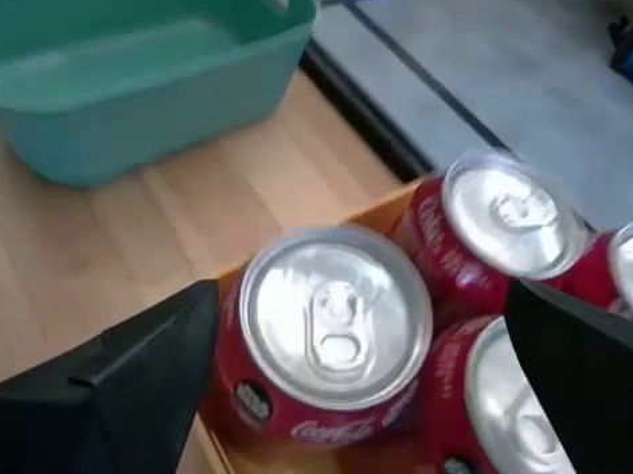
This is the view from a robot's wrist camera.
### Left or right: where is the red can located at (324, 326) relative to the jaws? Answer in JSON.
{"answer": "left"}

### How far does the TCP still need to travel forward to reach the level of the red can located at (324, 326)? Use m. Answer in JSON.
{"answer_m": 0.008}

### Is the red can located at (324, 326) higher or lower than the gripper's aim point in the wrist camera, and by what distance? Use m. Answer in JSON. Count up as positive.
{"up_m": -0.011}

